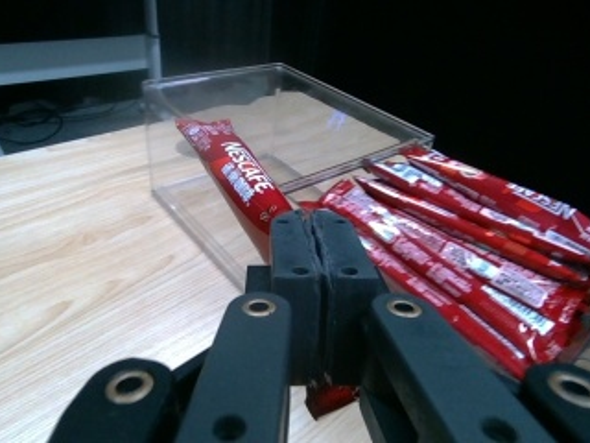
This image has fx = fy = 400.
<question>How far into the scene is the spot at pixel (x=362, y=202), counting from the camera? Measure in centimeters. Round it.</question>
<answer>Approximately 25 cm</answer>
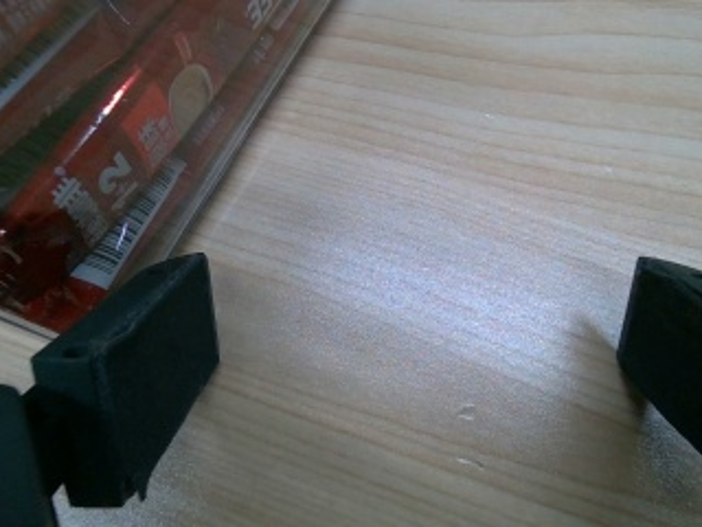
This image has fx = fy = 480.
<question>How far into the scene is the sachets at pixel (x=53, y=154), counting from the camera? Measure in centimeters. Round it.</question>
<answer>Approximately 8 cm</answer>
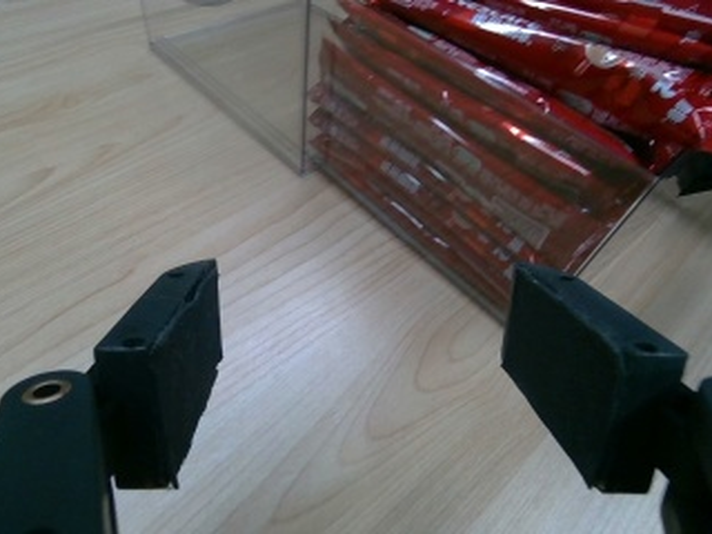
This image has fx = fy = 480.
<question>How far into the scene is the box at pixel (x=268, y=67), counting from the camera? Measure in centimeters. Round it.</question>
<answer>Approximately 34 cm</answer>
